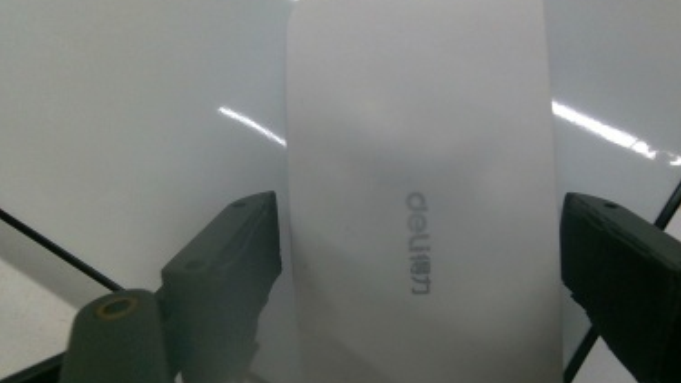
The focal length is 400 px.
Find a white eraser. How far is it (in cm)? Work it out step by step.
Position in the image: (422, 149)
Edge pixels: (289, 194), (554, 187)
Span in pixels = sqrt((554 - 289)**2 + (194 - 187)**2) = 265 px
Physical span ~ 5.8 cm
Distance = focal length * physical span / span in pixels = 400 * 5.8 / 265 = 8.8 cm
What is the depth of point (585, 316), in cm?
10.8
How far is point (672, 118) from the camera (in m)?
0.10
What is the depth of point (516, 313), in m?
0.08
